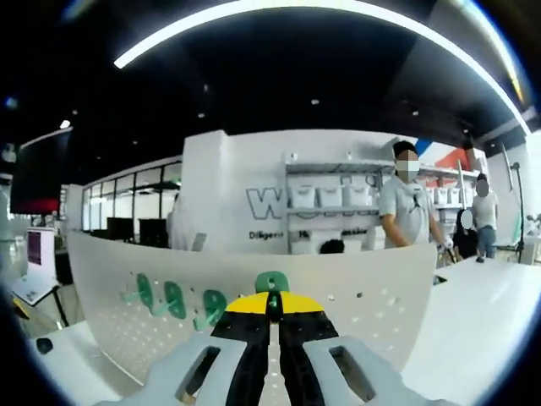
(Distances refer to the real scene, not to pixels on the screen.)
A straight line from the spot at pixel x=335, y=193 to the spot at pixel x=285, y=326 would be 2026 mm long.
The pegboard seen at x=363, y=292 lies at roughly 130 mm from the camera.
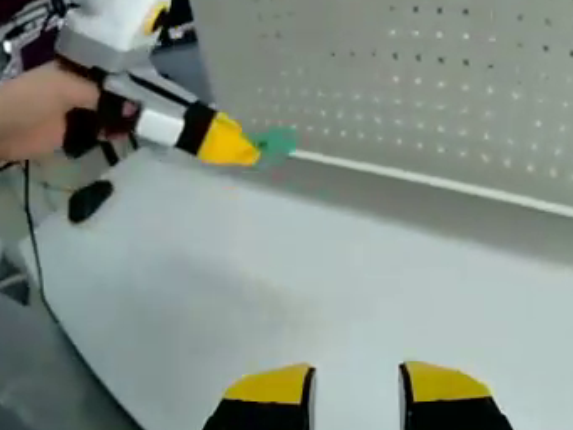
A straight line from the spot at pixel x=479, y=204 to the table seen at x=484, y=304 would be 138 mm long.
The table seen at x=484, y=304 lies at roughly 253 mm from the camera.
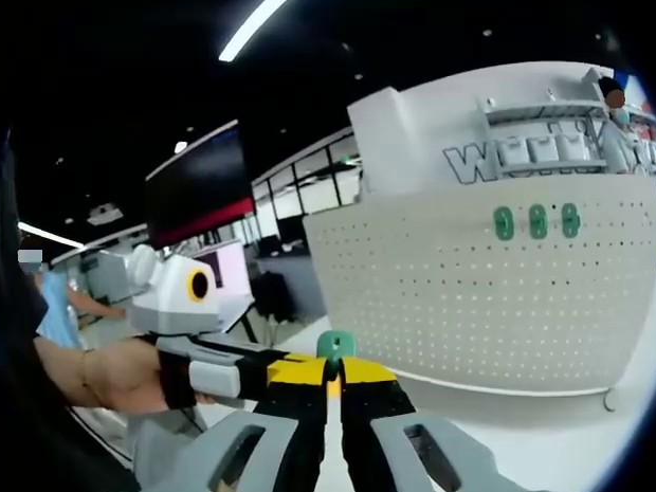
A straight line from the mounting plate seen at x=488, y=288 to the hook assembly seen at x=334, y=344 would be 267 mm long.
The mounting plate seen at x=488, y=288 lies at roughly 261 mm from the camera.
